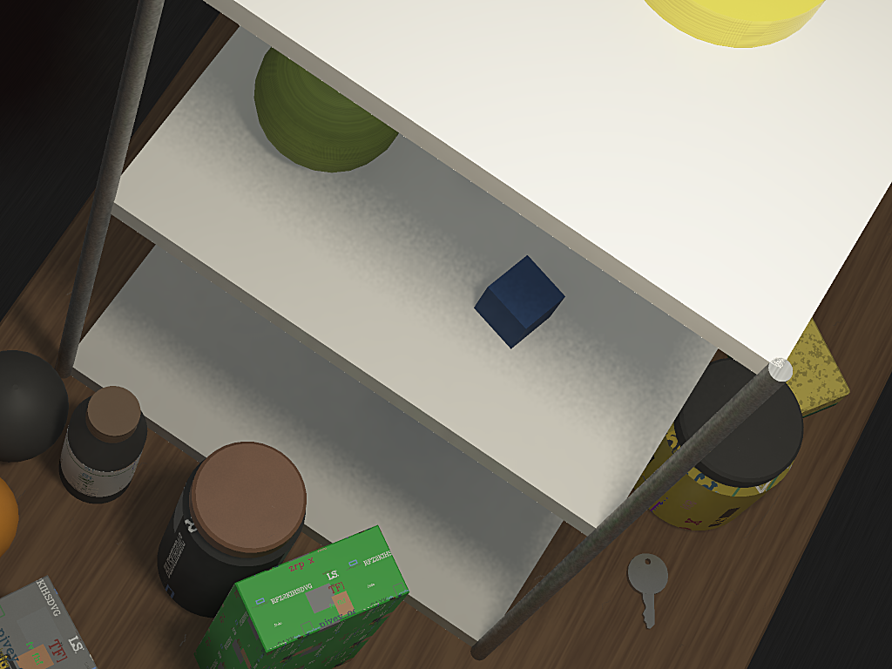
> How far does the key at 647,582 sit from the block at 519,301?
Close to 1.1 feet.
> Do you think the key at 647,582 or the jar at 230,524 is closer to the camera?
Pretty sure it's the jar.
> I want to know how far the box at 307,609 is from the jar at 230,524.
I'd say 0.2 feet.
> What's farther from the viewpoint: the spot at pixel 184,305 or the block at 519,301?
Looks like the spot at pixel 184,305.
